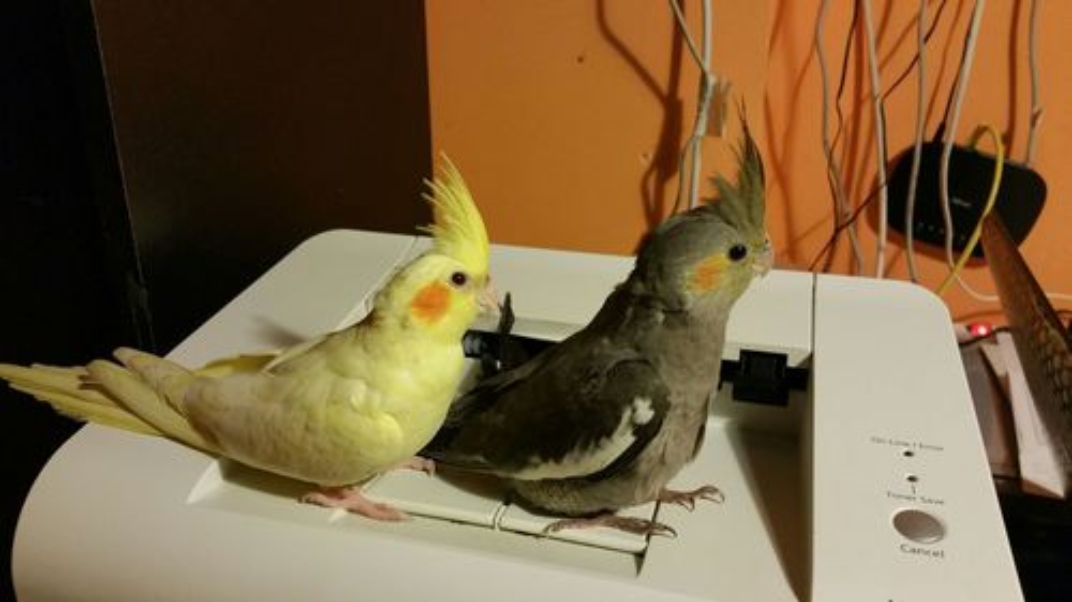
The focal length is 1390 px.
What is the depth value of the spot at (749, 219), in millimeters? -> 503 millimeters
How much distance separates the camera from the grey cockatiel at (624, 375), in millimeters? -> 505 millimeters
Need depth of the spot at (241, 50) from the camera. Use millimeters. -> 656 millimeters
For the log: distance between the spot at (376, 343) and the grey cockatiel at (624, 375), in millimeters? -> 91 millimeters
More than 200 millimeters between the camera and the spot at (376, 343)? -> yes
